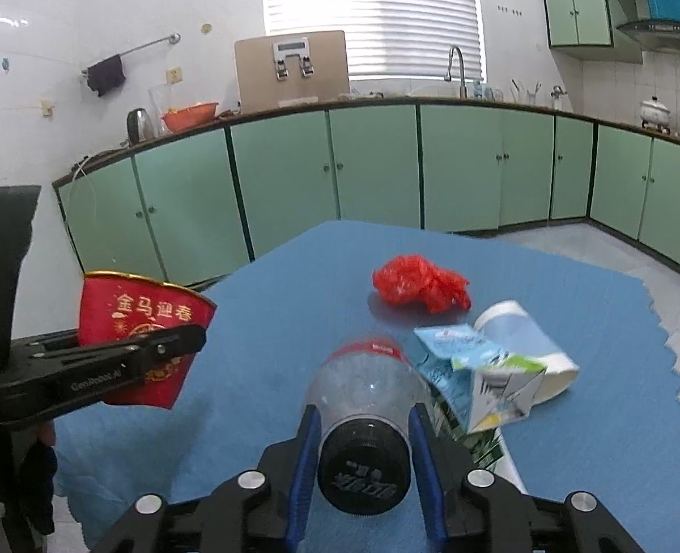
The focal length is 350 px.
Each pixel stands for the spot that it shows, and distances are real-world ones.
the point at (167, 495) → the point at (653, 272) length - 2.22 m.
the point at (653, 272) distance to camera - 1.36 m.
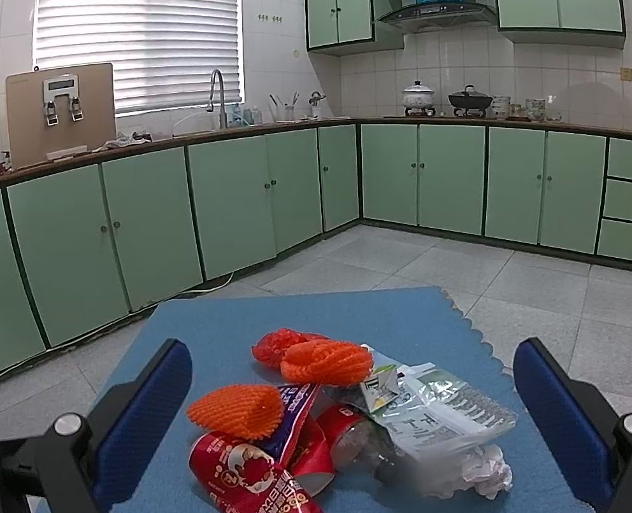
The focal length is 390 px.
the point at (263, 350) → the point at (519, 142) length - 2.07 m.
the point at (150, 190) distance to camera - 1.63 m.
